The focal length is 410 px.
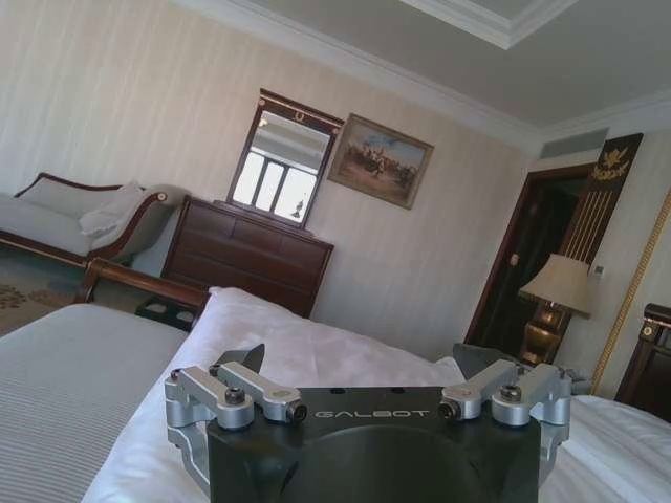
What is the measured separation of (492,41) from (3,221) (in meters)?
3.346

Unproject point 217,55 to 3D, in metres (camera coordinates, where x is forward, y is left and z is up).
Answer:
(3.355, 0.984, 1.652)

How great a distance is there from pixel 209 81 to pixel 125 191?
1122 millimetres

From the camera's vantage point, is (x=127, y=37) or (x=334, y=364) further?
(x=127, y=37)

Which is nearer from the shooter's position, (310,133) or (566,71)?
(566,71)

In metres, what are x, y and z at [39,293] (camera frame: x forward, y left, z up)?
(2.488, 1.814, -0.222)

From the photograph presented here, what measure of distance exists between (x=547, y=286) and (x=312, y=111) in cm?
223.8

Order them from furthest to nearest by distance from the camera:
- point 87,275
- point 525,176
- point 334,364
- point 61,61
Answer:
point 525,176
point 61,61
point 87,275
point 334,364

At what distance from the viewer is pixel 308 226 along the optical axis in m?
3.610

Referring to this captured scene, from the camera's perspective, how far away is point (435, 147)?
3.696m

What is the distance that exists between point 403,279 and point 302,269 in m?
1.065

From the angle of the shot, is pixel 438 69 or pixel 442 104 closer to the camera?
pixel 438 69

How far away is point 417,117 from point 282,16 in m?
1.392

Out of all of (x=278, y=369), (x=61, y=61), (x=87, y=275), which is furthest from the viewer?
(x=61, y=61)

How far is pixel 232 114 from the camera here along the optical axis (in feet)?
11.227

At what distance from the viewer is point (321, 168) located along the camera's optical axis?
354.3cm

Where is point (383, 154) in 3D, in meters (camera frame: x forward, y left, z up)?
(3.632, -0.395, 0.902)

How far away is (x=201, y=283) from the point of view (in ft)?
10.104

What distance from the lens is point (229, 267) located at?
308.8cm

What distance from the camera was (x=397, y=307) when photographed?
380.8 cm

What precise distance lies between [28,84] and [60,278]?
5.218 feet

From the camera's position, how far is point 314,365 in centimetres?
112.8

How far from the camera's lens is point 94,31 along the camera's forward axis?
10.506 ft
